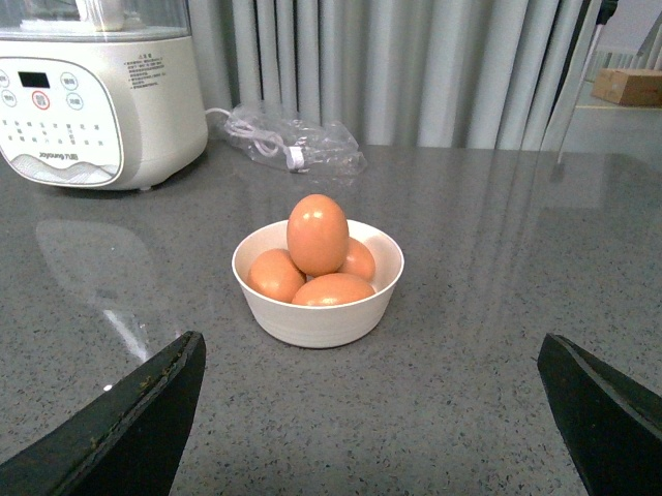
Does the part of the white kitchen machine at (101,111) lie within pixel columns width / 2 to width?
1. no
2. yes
1
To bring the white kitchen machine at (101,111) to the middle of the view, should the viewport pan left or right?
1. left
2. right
1
